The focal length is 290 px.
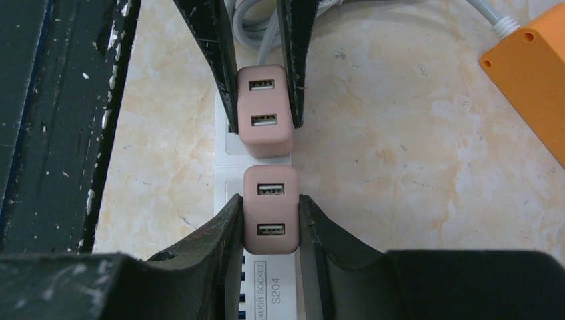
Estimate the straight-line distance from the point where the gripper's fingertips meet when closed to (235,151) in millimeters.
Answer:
50

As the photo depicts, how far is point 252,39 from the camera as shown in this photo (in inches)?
8.76

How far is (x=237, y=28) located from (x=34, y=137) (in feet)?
0.58

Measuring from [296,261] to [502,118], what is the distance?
0.18m

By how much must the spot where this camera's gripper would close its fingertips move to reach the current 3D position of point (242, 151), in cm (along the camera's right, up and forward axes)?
(-2.1, 2.7, 3.2)

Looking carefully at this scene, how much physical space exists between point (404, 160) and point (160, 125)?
186 millimetres

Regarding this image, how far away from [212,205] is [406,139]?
153 mm

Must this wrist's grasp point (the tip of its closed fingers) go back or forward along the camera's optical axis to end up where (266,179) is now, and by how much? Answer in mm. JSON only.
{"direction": "back", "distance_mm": 19}

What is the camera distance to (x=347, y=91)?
0.719ft

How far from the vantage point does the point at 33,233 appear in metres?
0.21

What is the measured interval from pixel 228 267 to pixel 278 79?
0.09m

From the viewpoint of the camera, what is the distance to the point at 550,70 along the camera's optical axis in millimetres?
177

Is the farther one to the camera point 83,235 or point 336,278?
point 83,235

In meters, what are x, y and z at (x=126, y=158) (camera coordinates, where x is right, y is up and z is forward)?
(-0.120, 0.003, 0.219)

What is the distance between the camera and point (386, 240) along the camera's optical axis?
207 mm

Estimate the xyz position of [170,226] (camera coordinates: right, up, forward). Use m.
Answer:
(-0.083, -0.048, 0.213)

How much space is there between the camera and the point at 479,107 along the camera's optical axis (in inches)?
8.46

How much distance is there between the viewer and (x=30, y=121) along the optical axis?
22.0 centimetres

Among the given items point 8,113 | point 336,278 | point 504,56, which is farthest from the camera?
point 8,113

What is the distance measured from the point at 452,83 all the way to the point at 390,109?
5.2 cm

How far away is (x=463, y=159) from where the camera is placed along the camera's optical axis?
0.693 ft

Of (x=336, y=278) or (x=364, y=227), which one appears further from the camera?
(x=364, y=227)

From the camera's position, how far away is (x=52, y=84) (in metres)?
0.22

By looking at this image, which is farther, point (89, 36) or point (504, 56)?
point (89, 36)

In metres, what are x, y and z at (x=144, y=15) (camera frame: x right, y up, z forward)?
(-0.111, 0.119, 0.231)

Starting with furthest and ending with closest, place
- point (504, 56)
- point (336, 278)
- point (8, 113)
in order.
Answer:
point (8, 113), point (504, 56), point (336, 278)

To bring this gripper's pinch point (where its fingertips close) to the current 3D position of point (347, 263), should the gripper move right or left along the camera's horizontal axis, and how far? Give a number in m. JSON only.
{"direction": "right", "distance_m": 0.019}
